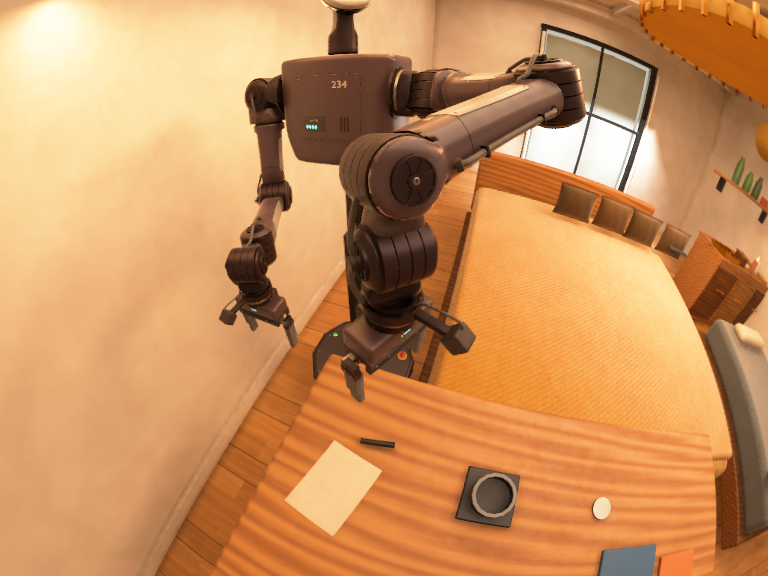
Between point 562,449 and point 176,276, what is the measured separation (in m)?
1.332

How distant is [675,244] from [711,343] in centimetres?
96.7

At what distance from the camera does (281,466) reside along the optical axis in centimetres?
58.8

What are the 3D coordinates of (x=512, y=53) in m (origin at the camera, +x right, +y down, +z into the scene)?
(1.735, -3.165, 2.795)

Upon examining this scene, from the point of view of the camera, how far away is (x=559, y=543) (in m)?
0.419

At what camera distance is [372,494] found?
0.554 metres

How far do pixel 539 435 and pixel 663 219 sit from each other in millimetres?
5218

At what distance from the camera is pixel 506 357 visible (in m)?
1.072

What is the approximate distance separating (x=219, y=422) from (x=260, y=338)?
511 mm

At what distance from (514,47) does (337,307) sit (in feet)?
13.183

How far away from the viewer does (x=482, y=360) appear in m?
1.064

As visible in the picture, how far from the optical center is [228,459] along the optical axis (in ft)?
3.961

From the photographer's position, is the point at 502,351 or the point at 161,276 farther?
the point at 502,351

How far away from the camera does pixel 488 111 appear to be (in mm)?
226

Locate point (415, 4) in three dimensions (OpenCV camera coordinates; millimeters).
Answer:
(333, -3000, 2056)

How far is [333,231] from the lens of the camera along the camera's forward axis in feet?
6.639

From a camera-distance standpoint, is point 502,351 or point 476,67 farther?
point 476,67

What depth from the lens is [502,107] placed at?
0.231 meters

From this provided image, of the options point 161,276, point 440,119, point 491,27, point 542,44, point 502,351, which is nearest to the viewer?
point 440,119

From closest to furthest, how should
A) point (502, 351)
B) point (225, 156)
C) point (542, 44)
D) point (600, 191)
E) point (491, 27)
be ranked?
1. point (225, 156)
2. point (502, 351)
3. point (600, 191)
4. point (542, 44)
5. point (491, 27)

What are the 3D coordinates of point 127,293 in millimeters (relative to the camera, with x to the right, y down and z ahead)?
(-797, 17, 665)

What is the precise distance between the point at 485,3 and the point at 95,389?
5.031 m

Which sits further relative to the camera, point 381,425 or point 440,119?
point 381,425
